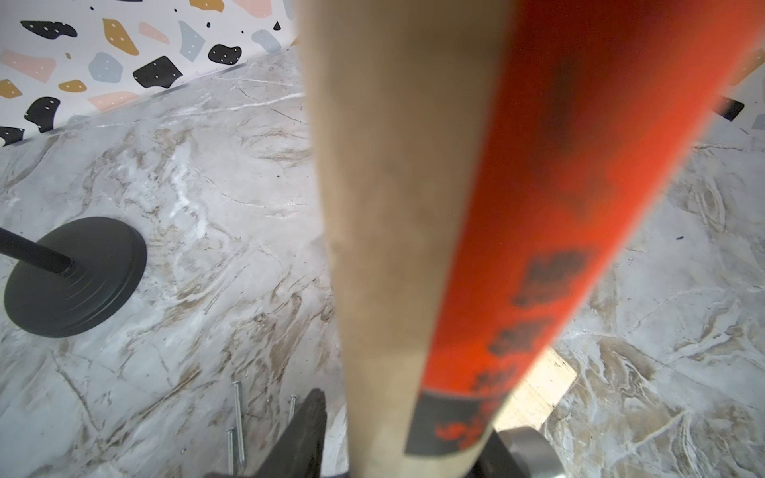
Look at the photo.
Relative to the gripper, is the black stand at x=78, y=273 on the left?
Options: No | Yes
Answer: Yes
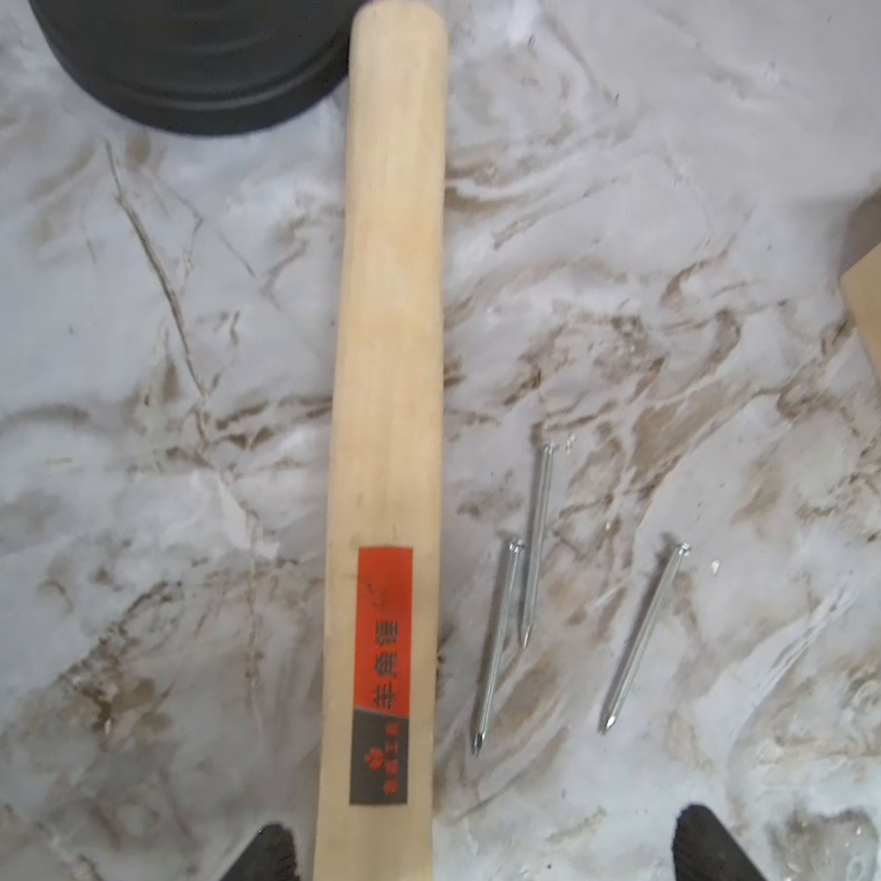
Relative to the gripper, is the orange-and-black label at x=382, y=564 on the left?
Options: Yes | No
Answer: Yes
